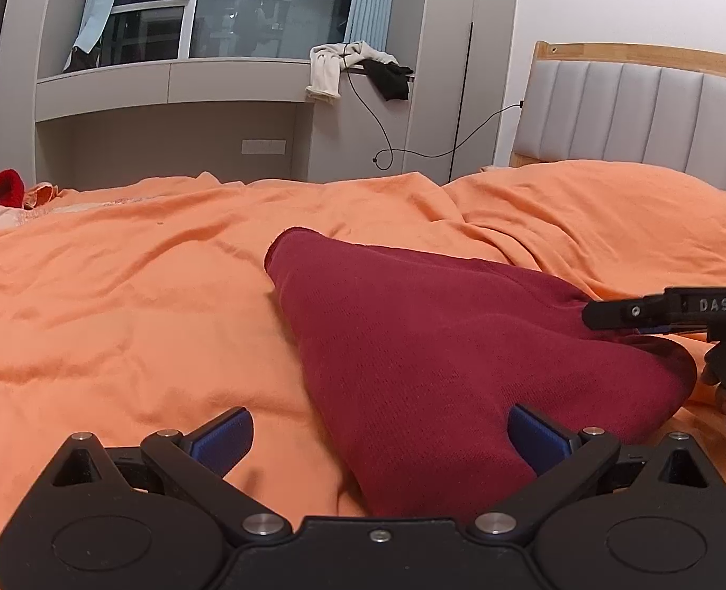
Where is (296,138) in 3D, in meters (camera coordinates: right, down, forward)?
(-0.364, -0.844, 2.003)

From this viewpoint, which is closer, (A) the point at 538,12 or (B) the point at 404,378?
(B) the point at 404,378

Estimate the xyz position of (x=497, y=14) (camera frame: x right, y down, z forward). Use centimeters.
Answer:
(66.9, -146.8, 159.1)

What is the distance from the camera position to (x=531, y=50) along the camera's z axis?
1.55 metres

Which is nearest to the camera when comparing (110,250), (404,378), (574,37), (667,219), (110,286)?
(404,378)

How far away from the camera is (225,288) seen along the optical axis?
0.32 m

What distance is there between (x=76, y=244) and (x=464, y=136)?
185.0 centimetres

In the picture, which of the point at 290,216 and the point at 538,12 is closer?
the point at 290,216

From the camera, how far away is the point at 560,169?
59.5 cm

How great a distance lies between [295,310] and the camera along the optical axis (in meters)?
0.23

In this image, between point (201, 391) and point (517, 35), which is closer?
point (201, 391)

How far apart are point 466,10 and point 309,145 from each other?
1.06 metres

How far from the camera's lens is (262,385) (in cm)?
21.1

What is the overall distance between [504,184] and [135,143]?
2.01m

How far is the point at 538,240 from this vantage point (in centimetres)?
44.6

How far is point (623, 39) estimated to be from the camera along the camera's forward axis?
3.409 ft

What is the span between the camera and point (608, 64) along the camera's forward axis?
0.97 m

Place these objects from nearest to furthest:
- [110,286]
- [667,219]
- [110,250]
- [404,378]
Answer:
[404,378] < [110,286] < [110,250] < [667,219]

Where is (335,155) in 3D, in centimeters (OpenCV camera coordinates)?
(-12.7, -63.1, 172.4)

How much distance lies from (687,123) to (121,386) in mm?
1270

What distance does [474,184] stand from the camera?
0.69 meters

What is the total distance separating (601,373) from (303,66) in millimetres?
1728

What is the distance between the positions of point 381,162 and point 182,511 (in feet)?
6.11
